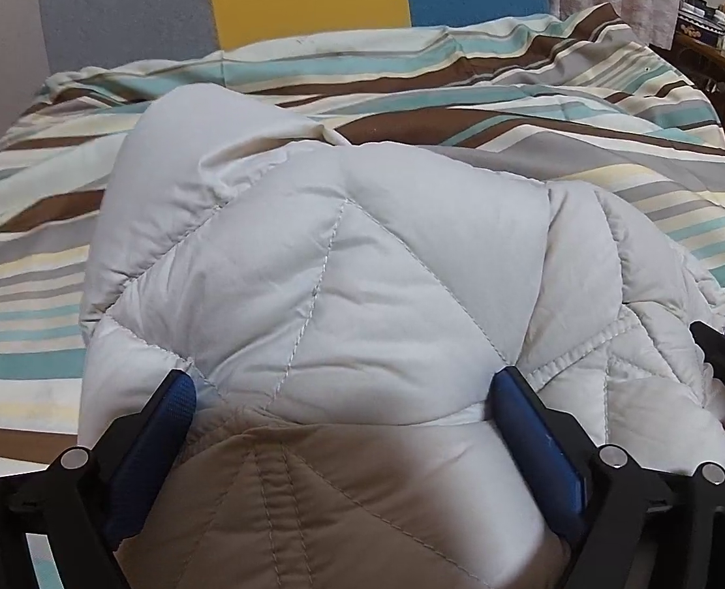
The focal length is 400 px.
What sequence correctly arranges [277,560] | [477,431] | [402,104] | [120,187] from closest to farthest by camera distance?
[277,560]
[477,431]
[120,187]
[402,104]

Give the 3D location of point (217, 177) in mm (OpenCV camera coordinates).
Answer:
(-42, -34, 109)

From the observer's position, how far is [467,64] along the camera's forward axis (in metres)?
0.637

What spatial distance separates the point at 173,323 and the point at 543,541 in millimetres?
109

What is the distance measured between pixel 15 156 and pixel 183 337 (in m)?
0.601

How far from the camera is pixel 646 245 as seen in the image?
0.365 feet

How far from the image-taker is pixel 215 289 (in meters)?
0.102

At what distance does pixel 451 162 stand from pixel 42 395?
22.1 cm

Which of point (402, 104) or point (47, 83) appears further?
point (47, 83)

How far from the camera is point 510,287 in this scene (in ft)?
0.357

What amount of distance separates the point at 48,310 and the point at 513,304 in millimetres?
257

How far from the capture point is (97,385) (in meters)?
0.105

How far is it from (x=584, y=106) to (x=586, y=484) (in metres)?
0.499

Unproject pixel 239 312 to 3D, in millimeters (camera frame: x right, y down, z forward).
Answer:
(-32, 5, 101)

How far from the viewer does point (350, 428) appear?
3.75 inches

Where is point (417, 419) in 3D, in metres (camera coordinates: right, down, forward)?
(0.014, 0.032, 0.098)

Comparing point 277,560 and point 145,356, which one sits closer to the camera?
point 277,560

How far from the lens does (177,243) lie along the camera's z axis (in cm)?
11.1

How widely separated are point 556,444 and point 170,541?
0.286ft

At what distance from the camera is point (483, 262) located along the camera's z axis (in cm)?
10.6

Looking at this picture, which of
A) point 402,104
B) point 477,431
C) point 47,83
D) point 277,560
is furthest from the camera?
point 47,83

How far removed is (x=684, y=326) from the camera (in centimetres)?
10.4

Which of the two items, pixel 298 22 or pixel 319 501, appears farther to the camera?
pixel 298 22
